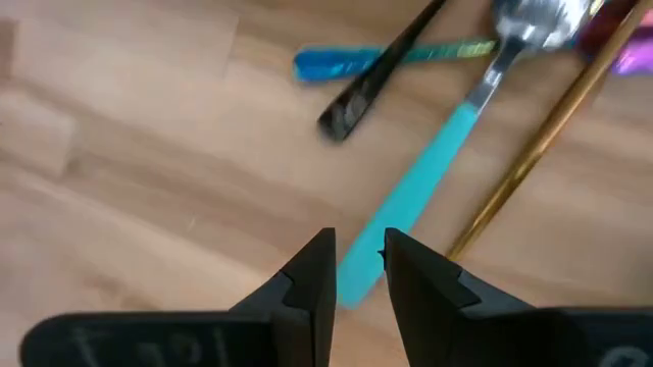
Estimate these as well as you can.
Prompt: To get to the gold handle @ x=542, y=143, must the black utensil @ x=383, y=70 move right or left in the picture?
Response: right

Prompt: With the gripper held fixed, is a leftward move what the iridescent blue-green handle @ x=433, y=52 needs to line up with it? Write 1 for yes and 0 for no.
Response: 1

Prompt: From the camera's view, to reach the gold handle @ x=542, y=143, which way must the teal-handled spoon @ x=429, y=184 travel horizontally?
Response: right

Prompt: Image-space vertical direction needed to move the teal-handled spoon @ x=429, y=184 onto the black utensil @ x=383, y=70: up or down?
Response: up

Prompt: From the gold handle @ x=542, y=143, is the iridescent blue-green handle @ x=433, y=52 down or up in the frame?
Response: up

